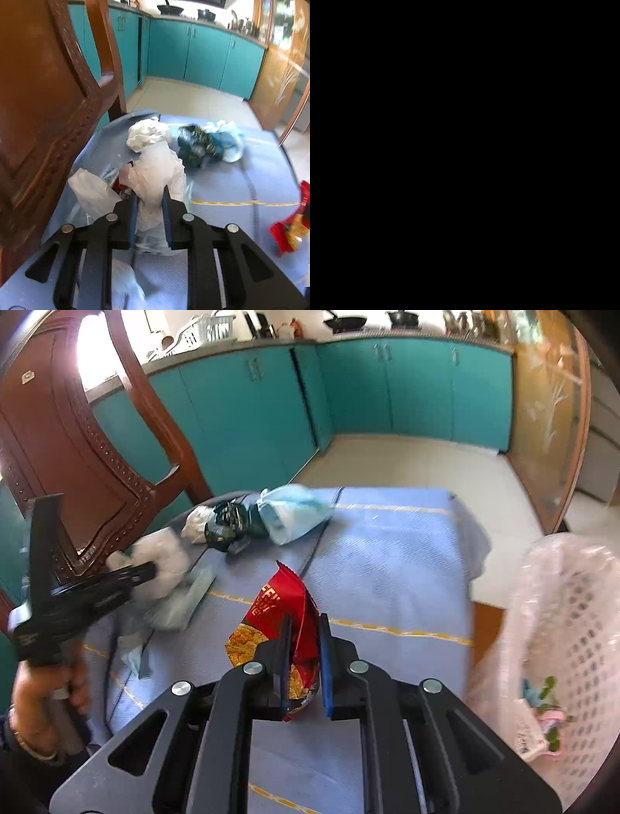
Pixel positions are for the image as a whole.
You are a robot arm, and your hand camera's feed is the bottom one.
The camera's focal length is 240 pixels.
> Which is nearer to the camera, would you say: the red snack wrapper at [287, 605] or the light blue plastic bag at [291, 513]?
red snack wrapper
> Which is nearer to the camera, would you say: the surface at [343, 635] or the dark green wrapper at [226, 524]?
surface at [343, 635]
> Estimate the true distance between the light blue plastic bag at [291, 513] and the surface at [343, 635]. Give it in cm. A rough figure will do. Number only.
14
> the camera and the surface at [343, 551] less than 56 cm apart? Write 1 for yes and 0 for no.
1
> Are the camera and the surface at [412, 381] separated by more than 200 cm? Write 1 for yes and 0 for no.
0
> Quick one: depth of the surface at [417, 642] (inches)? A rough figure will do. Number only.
6
